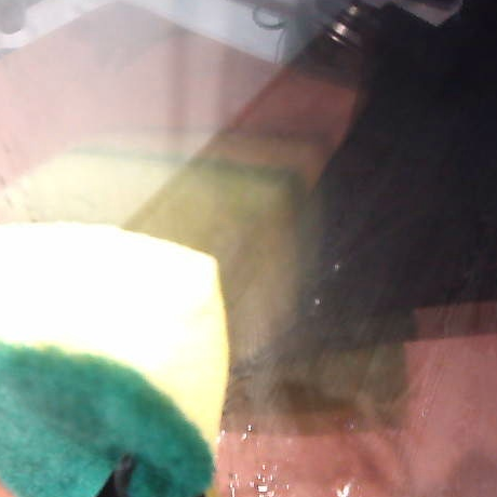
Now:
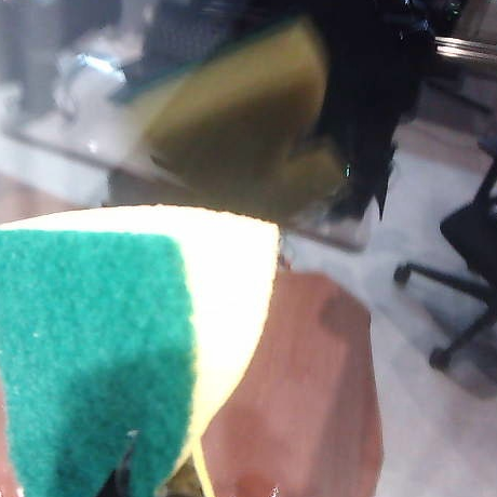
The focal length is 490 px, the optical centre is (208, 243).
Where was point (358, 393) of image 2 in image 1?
out of view
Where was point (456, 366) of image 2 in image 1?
out of view
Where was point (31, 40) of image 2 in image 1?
out of view
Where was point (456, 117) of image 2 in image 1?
out of view
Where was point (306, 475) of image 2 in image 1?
out of view
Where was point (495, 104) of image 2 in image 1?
out of view
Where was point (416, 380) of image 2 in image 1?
out of view
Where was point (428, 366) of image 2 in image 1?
out of view
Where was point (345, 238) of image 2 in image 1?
out of view
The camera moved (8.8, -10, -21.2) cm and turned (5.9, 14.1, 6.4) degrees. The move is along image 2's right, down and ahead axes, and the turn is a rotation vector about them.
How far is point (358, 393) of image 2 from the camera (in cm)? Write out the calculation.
Match in image 1: out of view, so can't triangulate
Depth ≈ 65.9 cm
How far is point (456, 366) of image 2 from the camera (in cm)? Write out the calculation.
Match in image 1: out of view, so can't triangulate
Depth ≈ 165.9 cm
